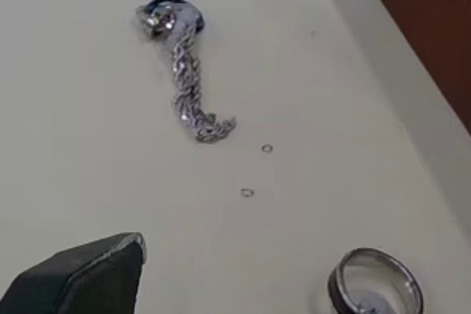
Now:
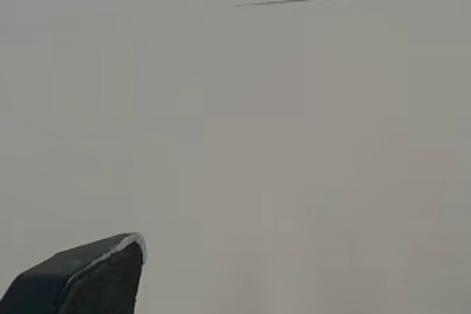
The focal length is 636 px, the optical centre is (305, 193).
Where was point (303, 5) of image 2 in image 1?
out of view
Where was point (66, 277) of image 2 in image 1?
on the gripper
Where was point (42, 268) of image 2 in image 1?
on the gripper
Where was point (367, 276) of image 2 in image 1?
out of view
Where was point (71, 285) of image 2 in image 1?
on the gripper
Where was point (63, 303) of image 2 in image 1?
on the gripper
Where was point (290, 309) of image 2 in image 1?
out of view
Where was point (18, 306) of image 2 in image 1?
on the gripper
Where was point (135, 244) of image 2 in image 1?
on the gripper
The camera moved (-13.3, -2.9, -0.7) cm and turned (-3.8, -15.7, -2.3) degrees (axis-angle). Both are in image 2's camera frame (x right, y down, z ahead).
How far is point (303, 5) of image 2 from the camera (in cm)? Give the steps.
Same point in image 1: out of view, so can't triangulate
Estimated depth: about 28.1 cm
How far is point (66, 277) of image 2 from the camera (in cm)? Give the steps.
Same point in image 1: it moves with the camera, so can't triangulate
Estimated depth: about 7.3 cm
